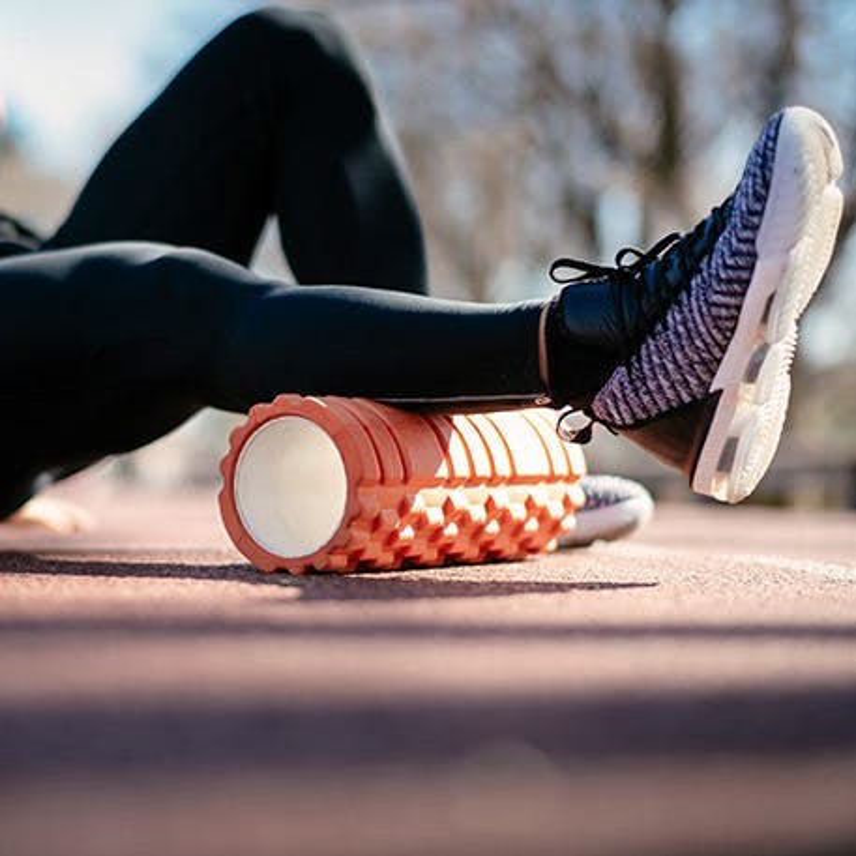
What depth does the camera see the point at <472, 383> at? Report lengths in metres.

Roughly 1.495 m.

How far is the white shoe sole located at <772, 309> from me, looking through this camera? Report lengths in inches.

Roughly 55.4 in from the viewpoint.

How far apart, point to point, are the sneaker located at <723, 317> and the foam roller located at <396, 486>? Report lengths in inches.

They're about 12.1 in apart.

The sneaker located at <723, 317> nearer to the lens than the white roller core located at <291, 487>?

Yep

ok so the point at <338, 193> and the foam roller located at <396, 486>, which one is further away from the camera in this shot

The point at <338, 193> is deeper.

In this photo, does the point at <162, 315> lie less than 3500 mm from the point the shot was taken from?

Yep

